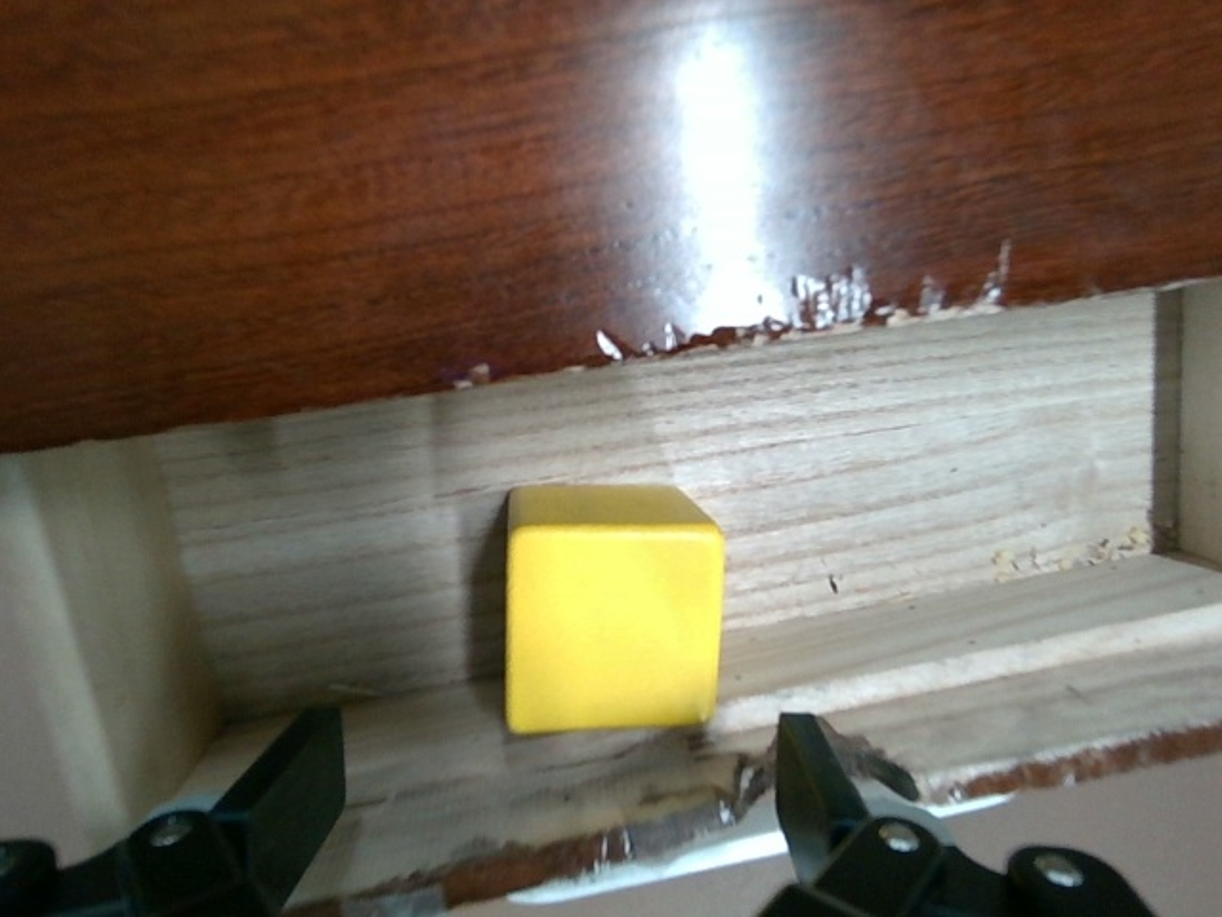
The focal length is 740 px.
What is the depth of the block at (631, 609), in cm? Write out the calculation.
True span ≈ 4.9 cm
Opposite edges: (508, 609), (720, 609)
Span in pixels = 720 − 508 = 212 px
Depth = focal length × true span / span in pixels = 740 × 4.9 / 212 = 17.1 cm
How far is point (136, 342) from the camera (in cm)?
11.1
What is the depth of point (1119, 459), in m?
0.232
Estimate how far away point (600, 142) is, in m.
0.115
